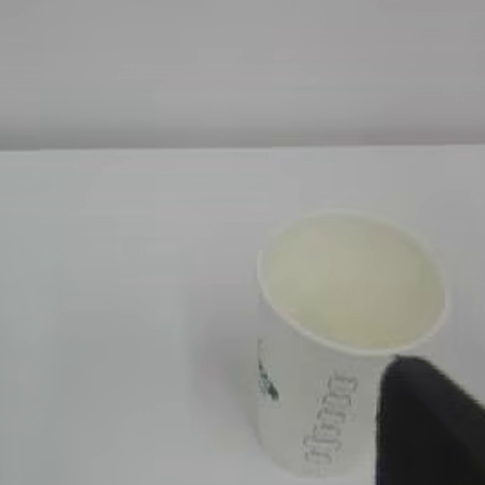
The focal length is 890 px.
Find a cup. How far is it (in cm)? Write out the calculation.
Pixel: (355, 294)
Edges: (352, 214), (352, 465)
Apparent size = 465 - 214 = 251 px
Real size ≈ 12.7 cm
Depth = focal length * real size / apparent size = 890 * 12.7 / 251 = 45.0 cm
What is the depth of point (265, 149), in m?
0.661
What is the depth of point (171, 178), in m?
0.632
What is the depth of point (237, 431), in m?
0.474
